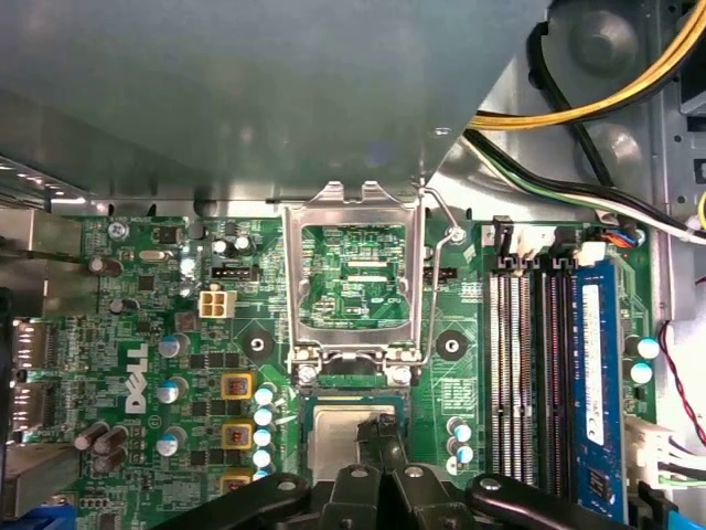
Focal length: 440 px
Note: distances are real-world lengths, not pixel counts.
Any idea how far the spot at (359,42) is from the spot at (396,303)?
11.4 cm

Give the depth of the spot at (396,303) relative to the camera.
17.1 cm

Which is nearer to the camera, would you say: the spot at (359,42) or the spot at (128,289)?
The spot at (359,42)

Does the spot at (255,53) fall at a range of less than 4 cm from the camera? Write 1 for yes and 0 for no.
0

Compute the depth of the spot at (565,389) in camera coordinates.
16.3 cm

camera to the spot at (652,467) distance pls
14.6 cm

